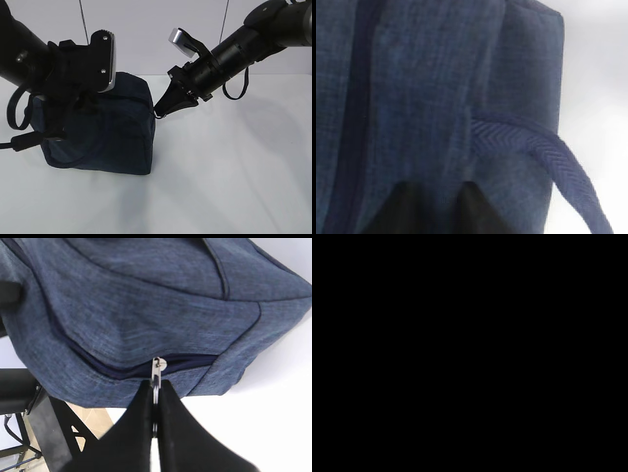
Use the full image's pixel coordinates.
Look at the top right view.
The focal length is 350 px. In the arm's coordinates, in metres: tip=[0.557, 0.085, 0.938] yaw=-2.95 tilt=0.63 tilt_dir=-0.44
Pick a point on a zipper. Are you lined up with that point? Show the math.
Zipper: pixel (355, 97)
Going straight down, the gripper lands at: (531, 167)
Offset right in the picture ~ -0.021 m
Offset up in the picture ~ 0.039 m
Picture right, in the arm's axes = (cos(yaw), sin(yaw)) = (cos(-2.95), sin(-2.95)) = (-0.982, -0.190)
Picture up, in the arm's axes = (-sin(yaw), cos(yaw)) = (0.190, -0.982)
Move = offset right * picture right + offset up * picture up = -0.021 * (-0.982, -0.190) + 0.039 * (0.190, -0.982) = (0.028, -0.034) m
Goal = tip + move = (0.557, 0.085) + (0.028, -0.034) = (0.585, 0.051) m
Length of the move = sqrt(0.028**2 + (-0.034)**2) = 0.044 m
Lined up (within 0.02 m)? 0.044 >= 0.02, so no
